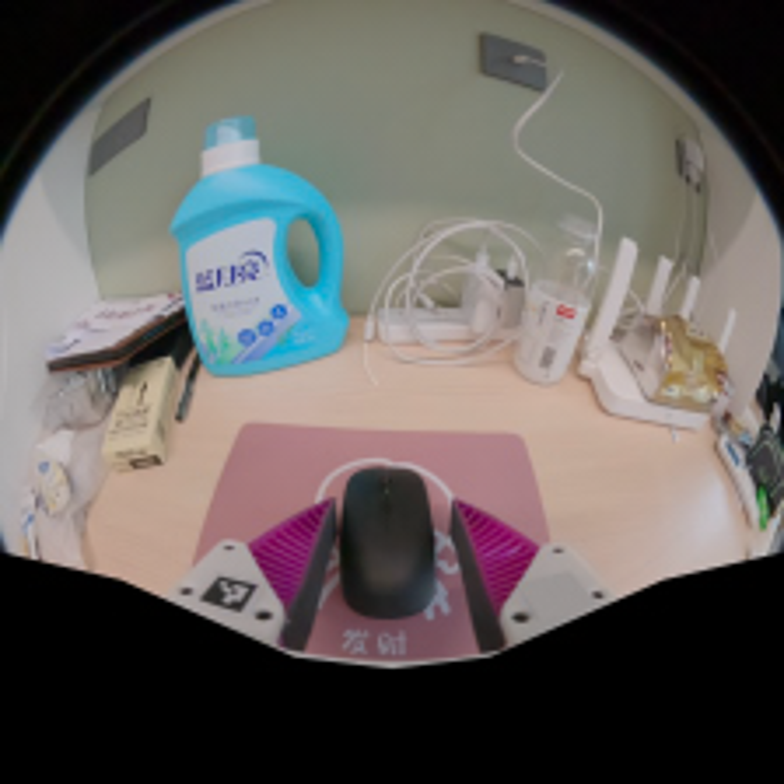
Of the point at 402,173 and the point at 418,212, the point at 418,212 is lower.
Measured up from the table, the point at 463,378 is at 0 mm.
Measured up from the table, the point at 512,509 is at 0 mm.
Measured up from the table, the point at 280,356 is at 18 mm.
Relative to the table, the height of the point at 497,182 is 199 mm.
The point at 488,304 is 62 mm above the table.
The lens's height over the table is 206 mm.
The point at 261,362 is 16 mm above the table.
